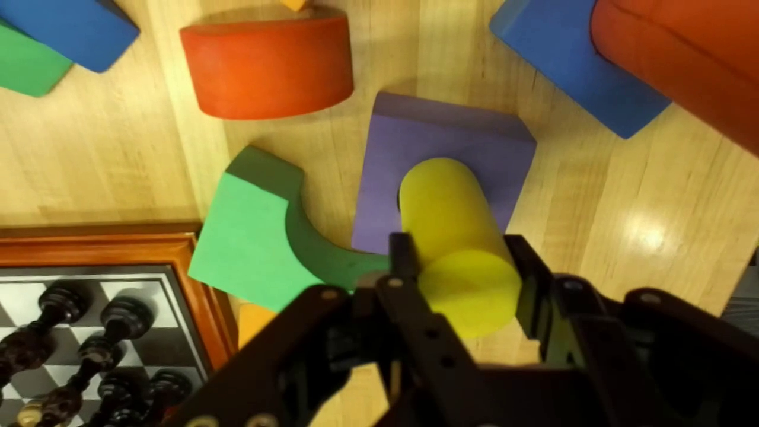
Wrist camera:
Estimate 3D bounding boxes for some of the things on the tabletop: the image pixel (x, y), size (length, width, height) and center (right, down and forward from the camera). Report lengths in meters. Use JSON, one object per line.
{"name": "orange block", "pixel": [270, 69], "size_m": [0.069, 0.038, 0.041], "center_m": [-0.049, -0.070, 0.203]}

